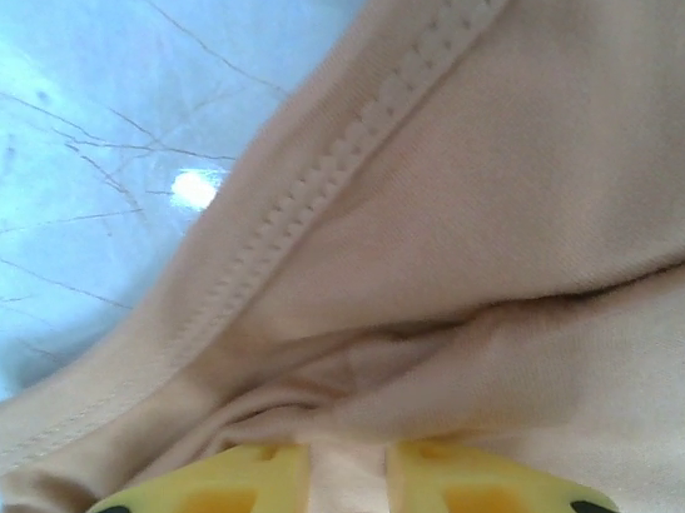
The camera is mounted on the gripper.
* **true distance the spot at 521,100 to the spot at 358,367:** 4.6 centimetres
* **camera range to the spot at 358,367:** 8.0 centimetres
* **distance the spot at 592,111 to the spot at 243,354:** 6.2 centimetres
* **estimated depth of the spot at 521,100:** 6.3 centimetres
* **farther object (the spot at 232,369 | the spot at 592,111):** the spot at 232,369
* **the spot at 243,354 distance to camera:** 8.2 centimetres
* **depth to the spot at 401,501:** 7.0 centimetres
